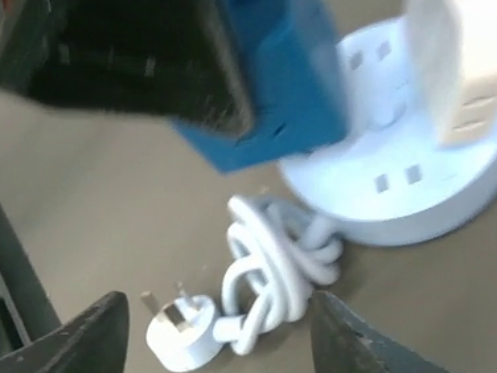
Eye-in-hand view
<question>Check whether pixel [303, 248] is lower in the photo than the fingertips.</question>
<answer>No</answer>
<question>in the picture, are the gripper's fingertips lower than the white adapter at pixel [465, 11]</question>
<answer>Yes</answer>
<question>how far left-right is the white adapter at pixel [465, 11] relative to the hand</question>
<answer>Right: 7.7 cm</answer>
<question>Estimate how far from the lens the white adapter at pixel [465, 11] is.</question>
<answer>16.0 cm</answer>
